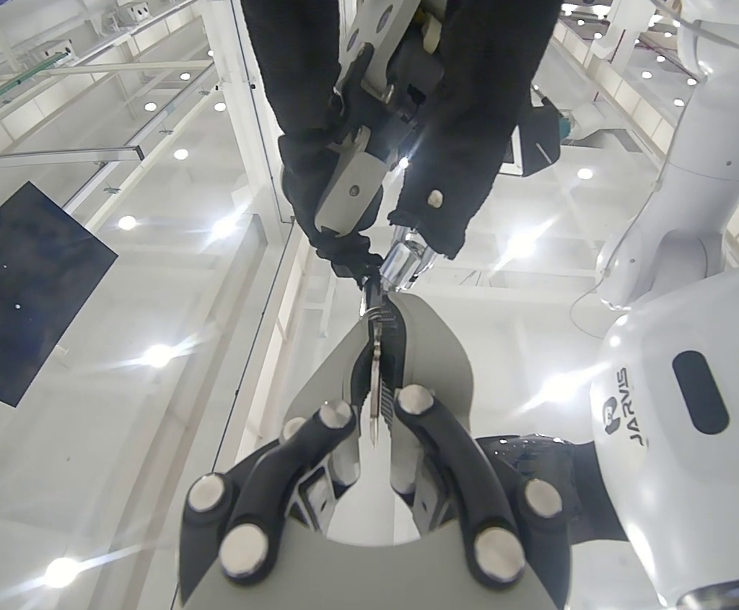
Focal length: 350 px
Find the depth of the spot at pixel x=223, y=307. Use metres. 4.10 metres
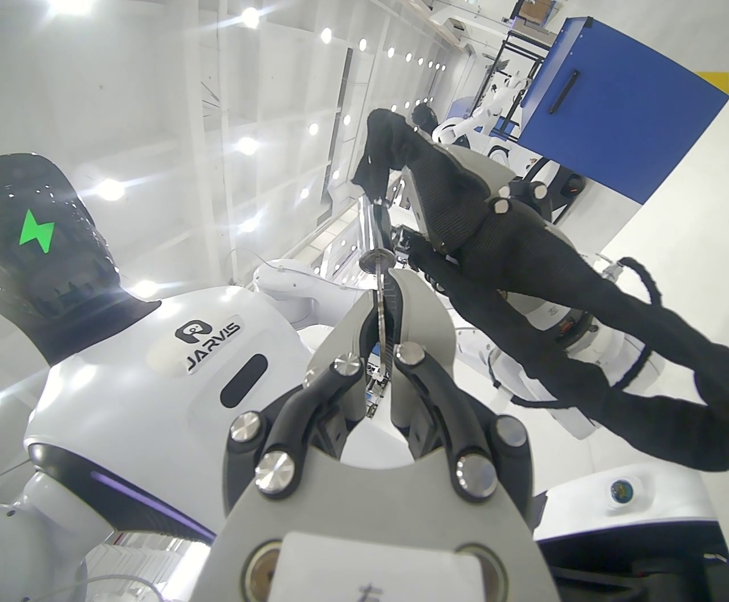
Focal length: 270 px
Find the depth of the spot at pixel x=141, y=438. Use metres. 0.25 metres
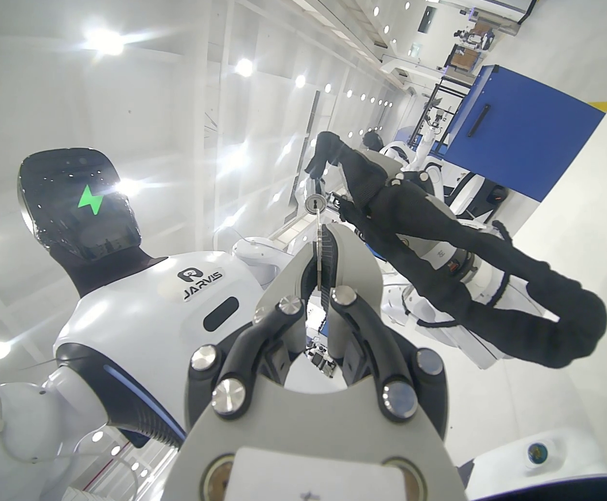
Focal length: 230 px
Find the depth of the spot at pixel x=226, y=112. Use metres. 3.56 metres
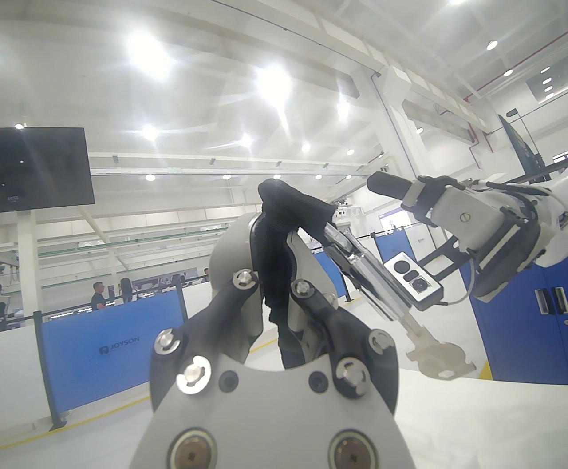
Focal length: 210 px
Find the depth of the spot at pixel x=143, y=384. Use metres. 2.40 metres
